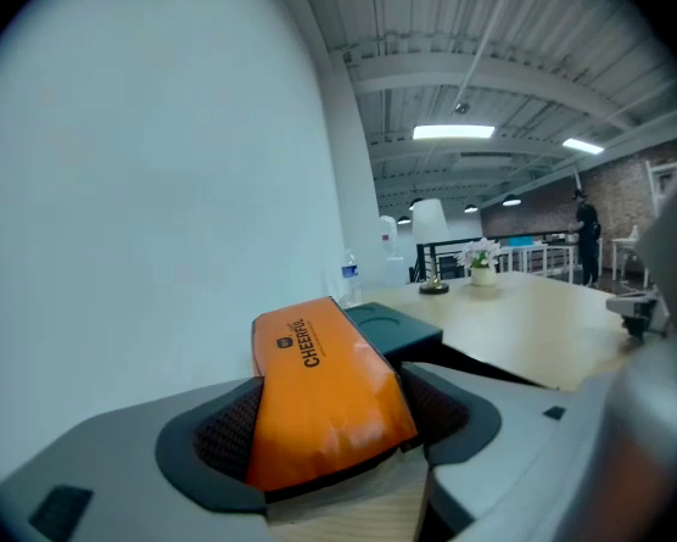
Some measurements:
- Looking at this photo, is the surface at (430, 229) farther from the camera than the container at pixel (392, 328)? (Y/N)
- Y.
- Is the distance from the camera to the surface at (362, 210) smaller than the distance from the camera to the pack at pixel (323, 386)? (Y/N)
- N.
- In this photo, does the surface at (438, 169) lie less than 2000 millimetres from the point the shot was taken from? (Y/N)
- N.
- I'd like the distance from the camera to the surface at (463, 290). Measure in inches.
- 27 inches or so.
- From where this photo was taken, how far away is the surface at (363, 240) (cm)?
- Around 125 centimetres.
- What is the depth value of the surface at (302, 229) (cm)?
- I'd estimate 52 centimetres.
